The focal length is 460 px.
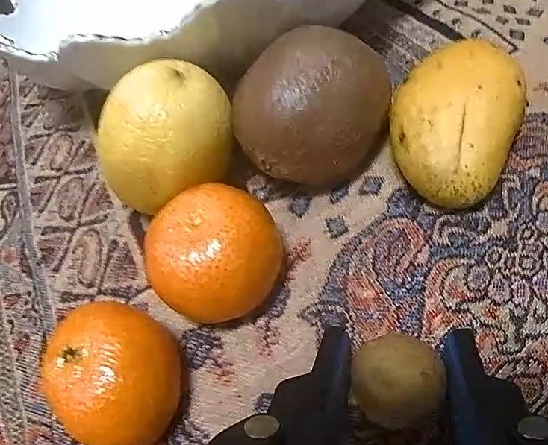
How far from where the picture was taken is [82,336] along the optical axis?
12.6 cm

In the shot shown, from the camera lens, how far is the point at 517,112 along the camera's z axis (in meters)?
0.15

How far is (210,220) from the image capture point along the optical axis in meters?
0.14

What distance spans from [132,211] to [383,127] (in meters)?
0.11

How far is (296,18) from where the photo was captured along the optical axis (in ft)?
0.59

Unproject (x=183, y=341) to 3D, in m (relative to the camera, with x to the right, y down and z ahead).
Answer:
(-0.033, 0.041, 0.155)

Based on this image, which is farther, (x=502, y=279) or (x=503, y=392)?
(x=502, y=279)

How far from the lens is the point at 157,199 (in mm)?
164

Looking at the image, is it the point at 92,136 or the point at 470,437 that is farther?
the point at 92,136

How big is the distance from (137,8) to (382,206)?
24.3 cm

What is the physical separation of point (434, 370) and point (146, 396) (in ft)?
0.27

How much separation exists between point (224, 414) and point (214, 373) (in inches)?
0.57

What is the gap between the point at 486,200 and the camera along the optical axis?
15.6 cm

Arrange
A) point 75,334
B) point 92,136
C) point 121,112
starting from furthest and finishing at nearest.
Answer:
point 92,136 > point 121,112 > point 75,334

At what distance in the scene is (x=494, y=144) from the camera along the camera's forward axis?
0.469 ft

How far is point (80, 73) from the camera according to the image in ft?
0.62

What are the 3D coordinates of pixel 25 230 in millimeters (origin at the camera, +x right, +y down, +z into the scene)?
(-127, 4, 208)

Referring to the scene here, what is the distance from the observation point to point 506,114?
145mm

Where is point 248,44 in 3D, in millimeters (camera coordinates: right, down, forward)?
(-14, -73, 181)

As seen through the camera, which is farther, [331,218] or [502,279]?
[331,218]

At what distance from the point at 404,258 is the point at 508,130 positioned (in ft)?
0.20

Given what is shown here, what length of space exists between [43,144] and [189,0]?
133 millimetres

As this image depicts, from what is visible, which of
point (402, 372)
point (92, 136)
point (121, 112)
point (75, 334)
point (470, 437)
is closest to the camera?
point (470, 437)
